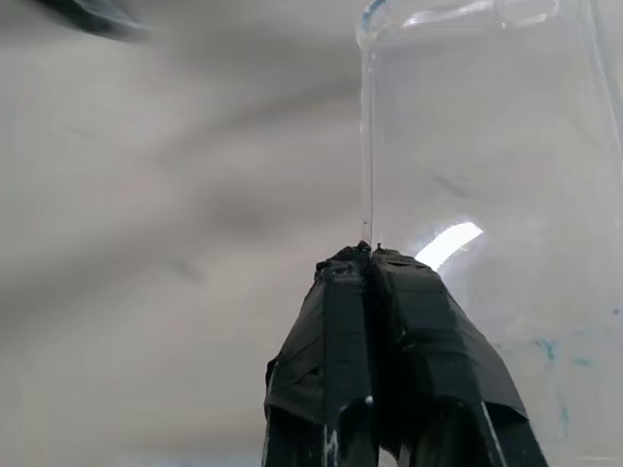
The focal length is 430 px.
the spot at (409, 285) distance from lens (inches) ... 3
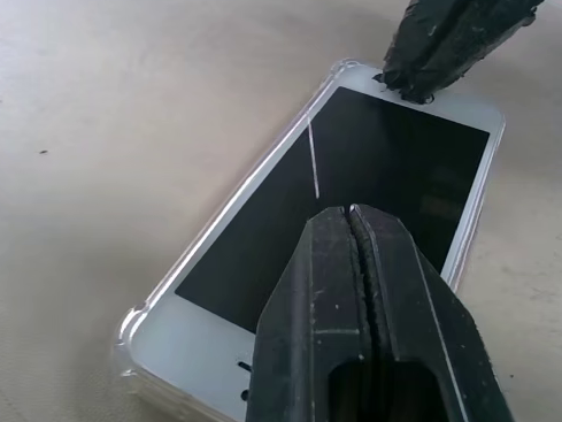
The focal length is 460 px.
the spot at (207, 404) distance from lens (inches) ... 3
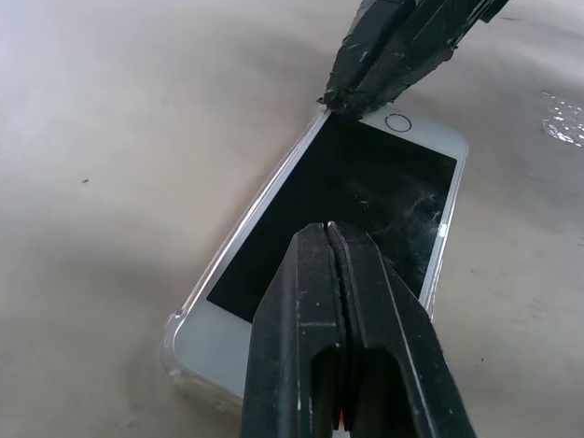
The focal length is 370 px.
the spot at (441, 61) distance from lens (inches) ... 5
